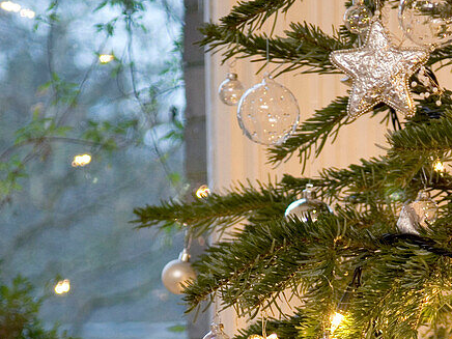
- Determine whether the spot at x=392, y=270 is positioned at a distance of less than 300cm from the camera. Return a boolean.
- true
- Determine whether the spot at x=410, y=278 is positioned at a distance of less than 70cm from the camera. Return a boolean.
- false
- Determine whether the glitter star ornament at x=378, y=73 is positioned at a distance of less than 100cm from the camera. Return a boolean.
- false
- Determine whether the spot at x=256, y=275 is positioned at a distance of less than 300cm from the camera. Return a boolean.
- true
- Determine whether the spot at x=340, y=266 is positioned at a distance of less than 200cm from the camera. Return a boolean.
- true
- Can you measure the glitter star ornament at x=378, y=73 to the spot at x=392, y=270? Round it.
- My estimate is 28cm.
